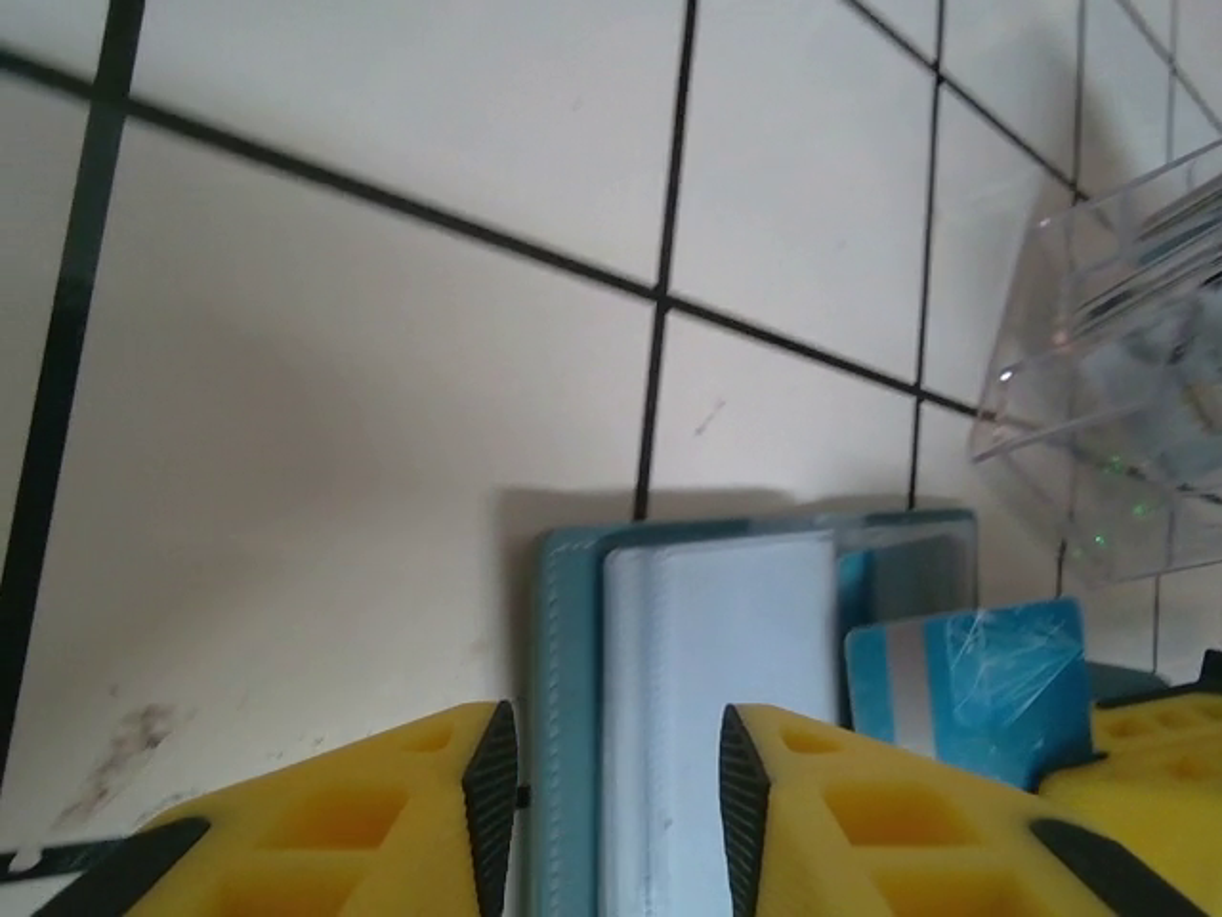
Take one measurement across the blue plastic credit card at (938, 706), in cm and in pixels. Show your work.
Actual size ≈ 5.4 cm
Opposite edges: (852, 718), (1091, 687)
Size in pixels = sqrt((1091 - 852)^2 + (718 - 687)^2) = 241 px
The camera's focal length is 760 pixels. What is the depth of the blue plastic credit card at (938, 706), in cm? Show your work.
Depth = focal length * actual size / size in pixels = 760 * 5.4 / 241 = 17.0 cm
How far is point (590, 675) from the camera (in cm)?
13.3
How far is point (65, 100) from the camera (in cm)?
9.8
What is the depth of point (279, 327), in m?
0.114
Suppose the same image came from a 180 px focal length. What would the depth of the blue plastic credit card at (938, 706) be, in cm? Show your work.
Depth = focal length * actual size / size in pixels = 180 * 5.4 / 241 = 4.0 cm
